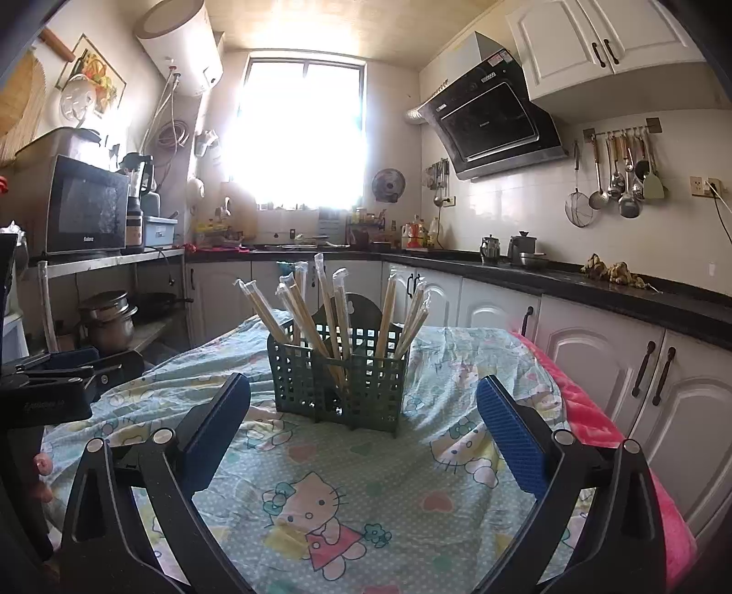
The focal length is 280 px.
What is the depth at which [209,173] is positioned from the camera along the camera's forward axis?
1.804 metres

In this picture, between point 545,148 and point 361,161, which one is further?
point 361,161

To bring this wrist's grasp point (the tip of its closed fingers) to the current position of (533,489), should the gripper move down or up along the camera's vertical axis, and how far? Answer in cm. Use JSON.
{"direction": "down", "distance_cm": 1.9}

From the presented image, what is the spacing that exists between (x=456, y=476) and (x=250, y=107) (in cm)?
270.6

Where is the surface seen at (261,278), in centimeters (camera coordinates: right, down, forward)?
(-60.7, -13.1, 158.5)

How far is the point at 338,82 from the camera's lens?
6.785ft

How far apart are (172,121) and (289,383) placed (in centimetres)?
188.5

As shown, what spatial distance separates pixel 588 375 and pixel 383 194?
6.817ft

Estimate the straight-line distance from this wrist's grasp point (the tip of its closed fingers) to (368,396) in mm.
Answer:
210

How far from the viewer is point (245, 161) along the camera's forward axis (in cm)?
195.0

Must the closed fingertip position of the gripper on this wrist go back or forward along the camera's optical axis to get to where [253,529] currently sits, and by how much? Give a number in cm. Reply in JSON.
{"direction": "forward", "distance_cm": 3.7}

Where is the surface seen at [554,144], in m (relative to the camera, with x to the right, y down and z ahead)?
(0.878, -0.718, 0.923)

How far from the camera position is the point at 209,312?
1530 mm

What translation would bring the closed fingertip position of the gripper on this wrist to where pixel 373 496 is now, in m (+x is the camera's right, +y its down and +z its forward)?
(0.008, 0.151, 0.092)

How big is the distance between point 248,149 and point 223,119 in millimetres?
378

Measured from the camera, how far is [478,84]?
103.1cm

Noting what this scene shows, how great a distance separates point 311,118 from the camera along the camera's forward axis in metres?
2.056

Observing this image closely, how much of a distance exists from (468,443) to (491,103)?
152.3cm

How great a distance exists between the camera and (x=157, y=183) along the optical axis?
4.548ft

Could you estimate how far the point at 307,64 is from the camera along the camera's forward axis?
6.432ft

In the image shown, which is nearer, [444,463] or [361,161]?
[444,463]

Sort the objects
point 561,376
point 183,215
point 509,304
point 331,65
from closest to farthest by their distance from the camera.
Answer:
point 561,376
point 509,304
point 183,215
point 331,65

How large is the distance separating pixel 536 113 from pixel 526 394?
1256mm

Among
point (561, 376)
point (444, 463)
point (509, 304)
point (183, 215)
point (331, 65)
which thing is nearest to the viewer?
point (444, 463)

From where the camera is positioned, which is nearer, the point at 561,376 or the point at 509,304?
the point at 561,376

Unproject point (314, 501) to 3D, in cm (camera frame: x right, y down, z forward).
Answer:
(-4.6, 18.8, 21.1)

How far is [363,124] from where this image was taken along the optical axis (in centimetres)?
213.4
